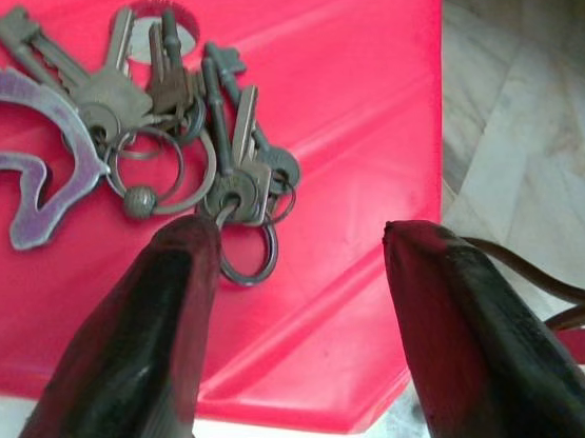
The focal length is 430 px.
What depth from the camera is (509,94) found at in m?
0.851

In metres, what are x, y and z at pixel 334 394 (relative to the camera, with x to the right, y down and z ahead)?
(0.014, 0.059, 0.143)

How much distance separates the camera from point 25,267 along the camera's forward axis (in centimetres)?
11.6

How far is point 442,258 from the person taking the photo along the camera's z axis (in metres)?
0.073

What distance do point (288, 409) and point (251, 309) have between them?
0.034 meters

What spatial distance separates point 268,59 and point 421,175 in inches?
3.21

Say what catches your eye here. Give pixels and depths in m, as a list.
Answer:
- flat purple charm [2,156]: 0.113 m

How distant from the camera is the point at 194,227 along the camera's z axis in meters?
0.088

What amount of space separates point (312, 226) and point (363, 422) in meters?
0.069

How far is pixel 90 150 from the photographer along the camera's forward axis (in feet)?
0.394

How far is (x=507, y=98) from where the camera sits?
2.780 ft

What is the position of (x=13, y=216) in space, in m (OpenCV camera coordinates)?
(-0.081, -0.001, 0.119)

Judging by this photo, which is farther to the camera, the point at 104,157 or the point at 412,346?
the point at 104,157

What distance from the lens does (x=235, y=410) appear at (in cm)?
13.1

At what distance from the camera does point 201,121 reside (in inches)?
5.44

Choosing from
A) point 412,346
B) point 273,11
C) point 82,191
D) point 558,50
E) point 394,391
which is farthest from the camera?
point 558,50

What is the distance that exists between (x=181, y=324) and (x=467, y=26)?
966 mm

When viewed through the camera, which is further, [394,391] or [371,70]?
[371,70]
